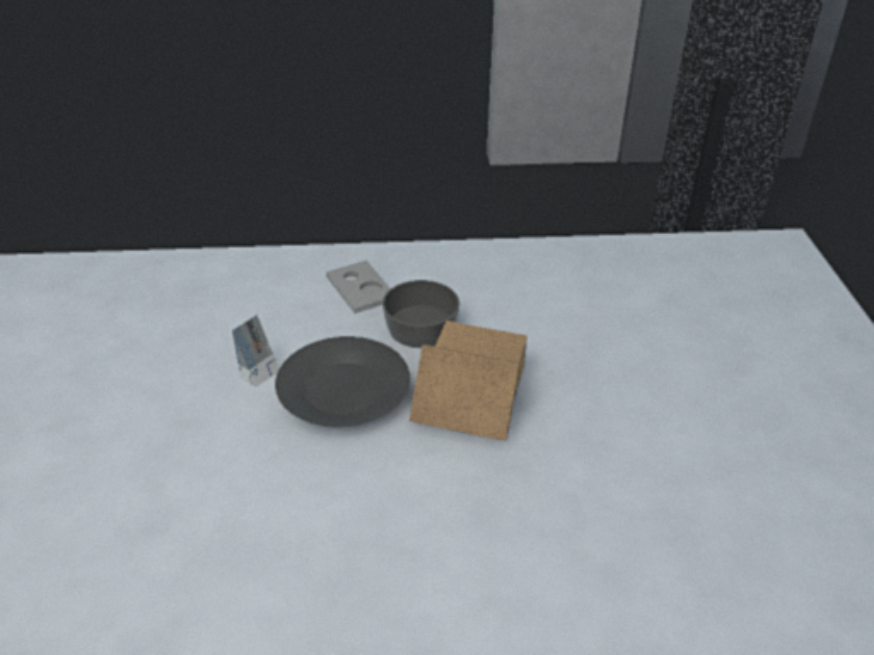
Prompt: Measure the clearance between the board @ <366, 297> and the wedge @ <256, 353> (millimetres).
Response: 144 millimetres

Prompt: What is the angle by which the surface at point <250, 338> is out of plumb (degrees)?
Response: 20 degrees

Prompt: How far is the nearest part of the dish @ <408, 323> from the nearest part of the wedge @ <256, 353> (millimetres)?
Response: 150 millimetres

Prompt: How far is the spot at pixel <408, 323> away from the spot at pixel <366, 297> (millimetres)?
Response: 78 millimetres

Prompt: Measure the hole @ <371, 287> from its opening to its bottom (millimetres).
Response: 8 millimetres

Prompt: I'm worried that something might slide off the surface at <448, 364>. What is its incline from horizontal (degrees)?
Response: 52 degrees

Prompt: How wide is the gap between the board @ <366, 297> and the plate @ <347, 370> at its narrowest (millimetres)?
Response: 71 millimetres

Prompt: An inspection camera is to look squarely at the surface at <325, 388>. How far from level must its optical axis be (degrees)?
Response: 90 degrees

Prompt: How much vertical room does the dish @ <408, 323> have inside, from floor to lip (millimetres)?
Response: 37 millimetres

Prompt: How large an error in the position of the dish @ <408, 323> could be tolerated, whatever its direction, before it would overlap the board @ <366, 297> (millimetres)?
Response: 21 millimetres

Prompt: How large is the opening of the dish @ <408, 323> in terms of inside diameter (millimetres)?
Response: 96 millimetres

